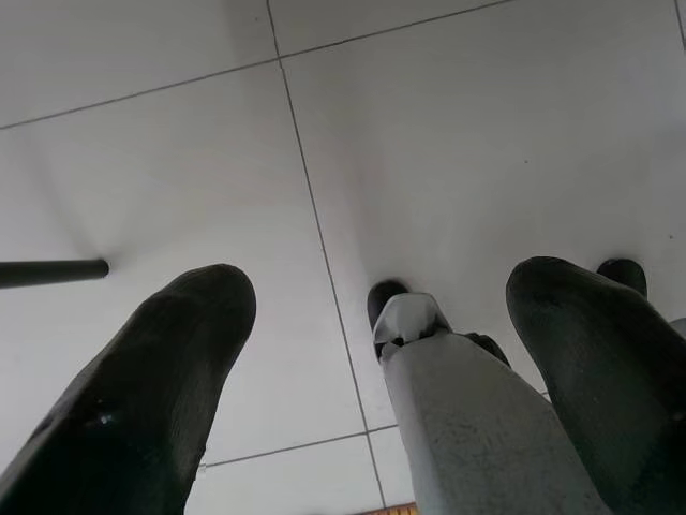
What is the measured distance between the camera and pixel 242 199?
64.0 centimetres

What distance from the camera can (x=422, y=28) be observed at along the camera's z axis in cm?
62.8

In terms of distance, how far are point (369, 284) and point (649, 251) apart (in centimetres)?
40.2

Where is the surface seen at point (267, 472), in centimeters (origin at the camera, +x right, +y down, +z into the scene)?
(-12.3, 33.3, 66.3)

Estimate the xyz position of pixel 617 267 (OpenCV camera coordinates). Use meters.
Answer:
(0.393, 0.020, 0.633)

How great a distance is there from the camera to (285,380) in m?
0.655

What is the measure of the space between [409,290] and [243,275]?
0.547 meters

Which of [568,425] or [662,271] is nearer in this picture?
[568,425]

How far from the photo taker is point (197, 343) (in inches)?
2.84

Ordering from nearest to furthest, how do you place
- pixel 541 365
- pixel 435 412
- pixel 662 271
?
pixel 541 365
pixel 435 412
pixel 662 271

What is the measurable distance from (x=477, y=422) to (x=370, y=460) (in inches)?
22.05

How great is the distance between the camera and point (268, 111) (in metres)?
0.638

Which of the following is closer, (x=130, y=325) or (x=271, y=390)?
(x=130, y=325)

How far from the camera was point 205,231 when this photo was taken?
64.3cm

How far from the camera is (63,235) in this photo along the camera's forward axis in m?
0.652

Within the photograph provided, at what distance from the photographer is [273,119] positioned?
63.8 cm

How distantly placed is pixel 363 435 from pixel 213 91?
557 mm

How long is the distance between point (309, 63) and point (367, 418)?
1.740ft

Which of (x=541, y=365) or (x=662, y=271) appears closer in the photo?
(x=541, y=365)

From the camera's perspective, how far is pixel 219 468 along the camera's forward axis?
0.666m

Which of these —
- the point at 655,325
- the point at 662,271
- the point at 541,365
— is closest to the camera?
the point at 655,325

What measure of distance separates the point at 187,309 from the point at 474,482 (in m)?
0.104

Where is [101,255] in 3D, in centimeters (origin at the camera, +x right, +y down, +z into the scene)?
(-36.8, 0.2, 64.9)
